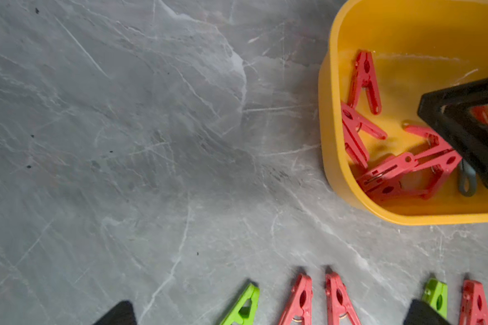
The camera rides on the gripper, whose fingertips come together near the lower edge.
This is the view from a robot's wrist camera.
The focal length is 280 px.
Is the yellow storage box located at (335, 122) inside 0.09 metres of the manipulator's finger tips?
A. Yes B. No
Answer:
B.
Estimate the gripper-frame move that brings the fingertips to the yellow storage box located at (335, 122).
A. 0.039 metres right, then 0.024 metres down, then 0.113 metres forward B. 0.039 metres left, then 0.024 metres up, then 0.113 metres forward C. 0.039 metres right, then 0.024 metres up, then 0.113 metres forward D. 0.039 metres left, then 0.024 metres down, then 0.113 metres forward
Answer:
C.
